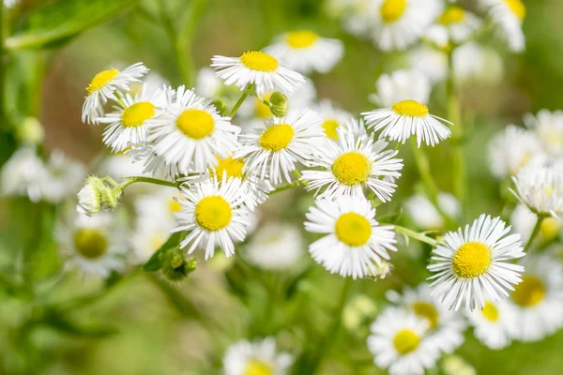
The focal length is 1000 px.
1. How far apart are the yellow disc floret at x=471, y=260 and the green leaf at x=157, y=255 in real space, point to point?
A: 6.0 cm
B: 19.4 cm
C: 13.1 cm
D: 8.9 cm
A
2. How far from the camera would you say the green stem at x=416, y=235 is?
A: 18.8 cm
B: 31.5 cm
A
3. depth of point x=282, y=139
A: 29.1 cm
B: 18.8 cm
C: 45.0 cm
B
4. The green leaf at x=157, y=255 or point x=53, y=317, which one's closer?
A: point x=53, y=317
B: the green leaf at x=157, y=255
B
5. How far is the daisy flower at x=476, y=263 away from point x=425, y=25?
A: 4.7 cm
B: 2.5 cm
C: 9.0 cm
C
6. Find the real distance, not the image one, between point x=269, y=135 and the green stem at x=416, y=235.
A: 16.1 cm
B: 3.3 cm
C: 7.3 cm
B
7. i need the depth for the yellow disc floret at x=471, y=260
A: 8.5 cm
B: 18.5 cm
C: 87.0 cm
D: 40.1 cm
B
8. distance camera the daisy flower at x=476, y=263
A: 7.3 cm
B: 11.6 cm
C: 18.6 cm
C
